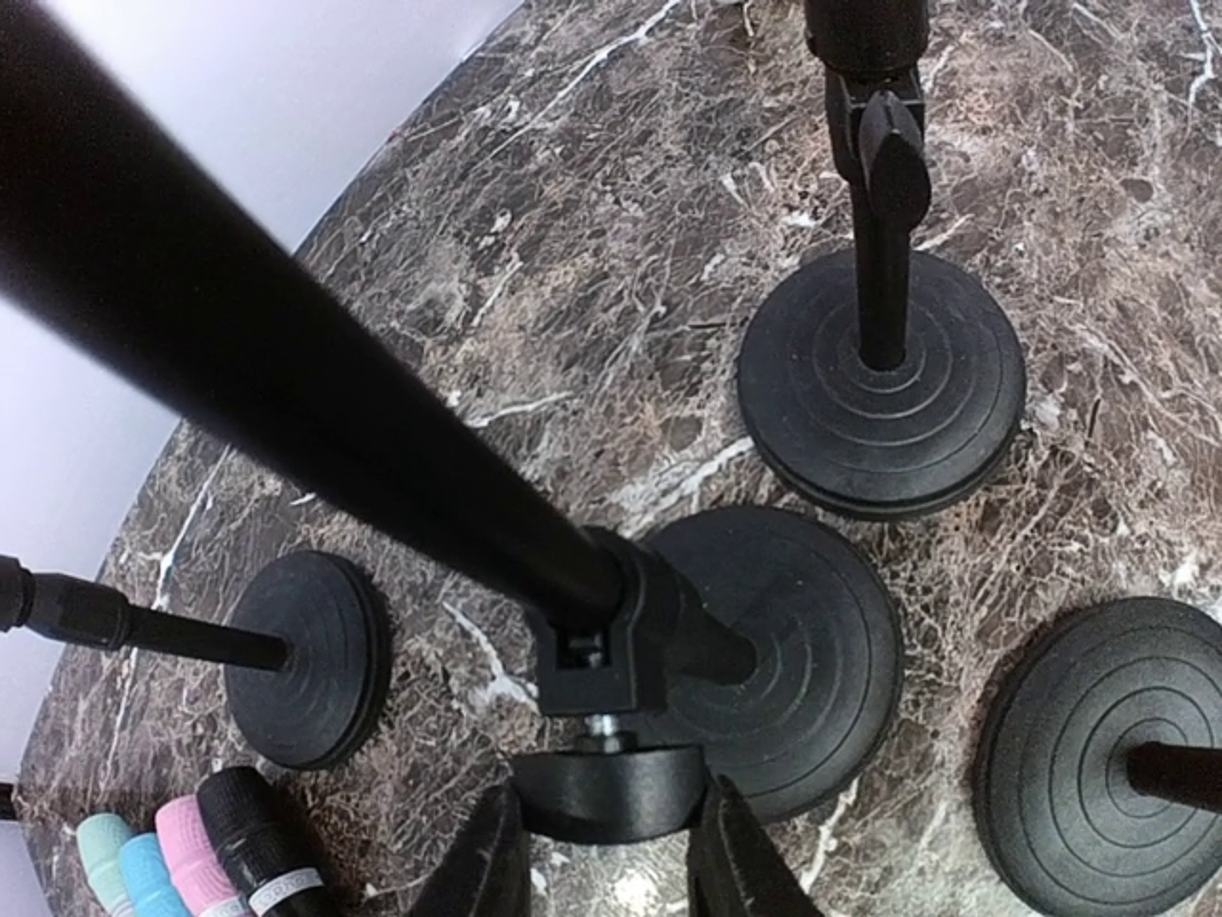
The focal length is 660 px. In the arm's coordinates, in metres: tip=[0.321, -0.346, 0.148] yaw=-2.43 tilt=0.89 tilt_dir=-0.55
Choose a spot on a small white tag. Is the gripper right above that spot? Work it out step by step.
Small white tag: pixel (298, 879)
Spot straight below the gripper: (611, 808)
Offset right in the picture ≈ -0.188 m
Offset up in the picture ≈ -0.062 m
Picture right, in the arm's axes = (cos(yaw), sin(yaw)) = (cos(-2.43), sin(-2.43)) = (-0.757, -0.653)
Picture up, in the arm's axes = (-sin(yaw), cos(yaw)) = (0.653, -0.757)
Move = offset right * picture right + offset up * picture up = -0.188 * (-0.757, -0.653) + (-0.062) * (0.653, -0.757) = (0.102, 0.170) m
Target = tip + move = (0.321, -0.346) + (0.102, 0.170) = (0.423, -0.176) m
Distance to move = sqrt(0.102^2 + 0.170^2) = 0.198 m
Lined up (within 0.02 m)? 0.198 >= 0.02, so no
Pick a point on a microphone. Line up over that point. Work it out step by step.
Microphone: pixel (180, 851)
Spot straight below the gripper: (611, 808)
Offset right in the picture ≈ -0.261 m
Offset up in the picture ≈ -0.065 m
Picture right, in the arm's axes = (cos(yaw), sin(yaw)) = (cos(-2.43), sin(-2.43)) = (-0.757, -0.653)
Picture up, in the arm's axes = (-sin(yaw), cos(yaw)) = (0.653, -0.757)
Move = offset right * picture right + offset up * picture up = -0.261 * (-0.757, -0.653) + (-0.065) * (0.653, -0.757) = (0.155, 0.220) m
Target = tip + move = (0.321, -0.346) + (0.155, 0.220) = (0.476, -0.126) m
Distance to move = sqrt(0.155^2 + 0.220^2) = 0.269 m
Lined up before the move (within 0.02 m)? 0.269 >= 0.02, so no
